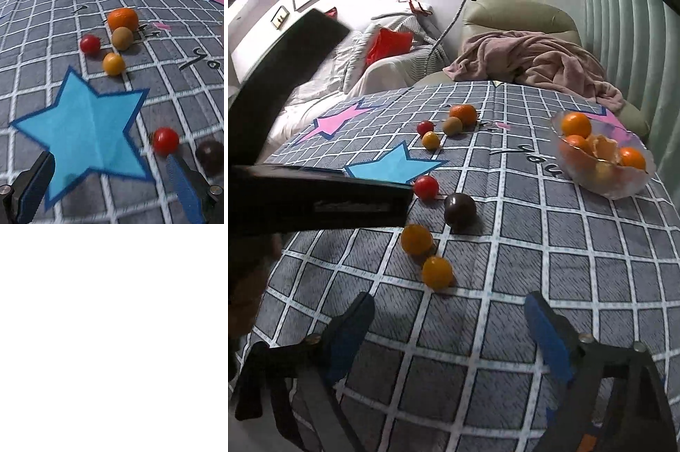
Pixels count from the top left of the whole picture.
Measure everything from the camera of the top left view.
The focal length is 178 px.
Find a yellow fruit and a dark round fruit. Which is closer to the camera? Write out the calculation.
Yellow fruit: pixel (114, 64), depth ≈ 16.6 cm
Dark round fruit: pixel (210, 154), depth ≈ 11.4 cm
Compare the depths: 11.4 < 16.6
Answer: dark round fruit
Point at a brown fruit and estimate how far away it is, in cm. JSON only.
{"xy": [122, 38], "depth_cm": 18.4}
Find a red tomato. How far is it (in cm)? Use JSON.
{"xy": [165, 141], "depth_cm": 12.5}
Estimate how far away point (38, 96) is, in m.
0.167
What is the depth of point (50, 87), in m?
0.173
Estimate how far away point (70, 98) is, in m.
0.165
